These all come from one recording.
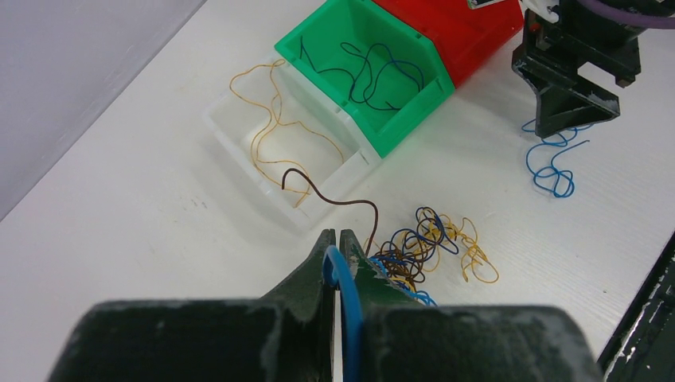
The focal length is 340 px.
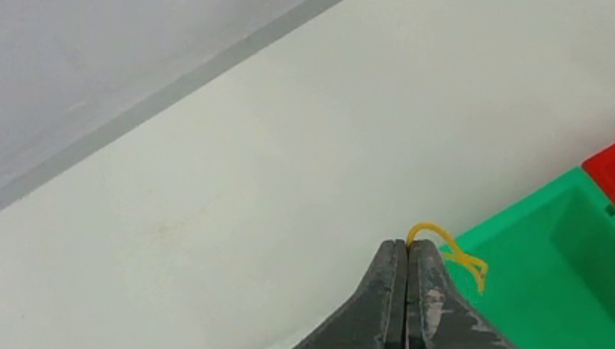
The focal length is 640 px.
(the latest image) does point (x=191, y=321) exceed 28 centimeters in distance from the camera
Yes
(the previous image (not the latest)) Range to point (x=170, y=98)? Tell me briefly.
Somewhere near 52 centimeters.
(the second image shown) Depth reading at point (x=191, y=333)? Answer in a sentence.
The camera is 43 centimeters from point (x=191, y=333).
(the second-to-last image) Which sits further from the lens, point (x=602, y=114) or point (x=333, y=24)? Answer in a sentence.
Point (x=333, y=24) lies farther out.
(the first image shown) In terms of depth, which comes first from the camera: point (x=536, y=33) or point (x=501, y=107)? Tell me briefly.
Closer: point (x=536, y=33)
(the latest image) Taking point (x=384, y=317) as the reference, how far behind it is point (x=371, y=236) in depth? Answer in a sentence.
Point (x=371, y=236) is 35 centimeters farther back.
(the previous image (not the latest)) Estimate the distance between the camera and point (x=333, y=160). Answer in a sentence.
Its depth is about 43 centimeters.
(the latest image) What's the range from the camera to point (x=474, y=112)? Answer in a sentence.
It's about 49 centimeters away.
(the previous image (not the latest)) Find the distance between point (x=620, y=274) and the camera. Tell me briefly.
Somewhere near 34 centimeters.
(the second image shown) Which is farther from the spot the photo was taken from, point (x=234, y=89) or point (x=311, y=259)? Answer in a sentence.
Point (x=234, y=89) is further away.
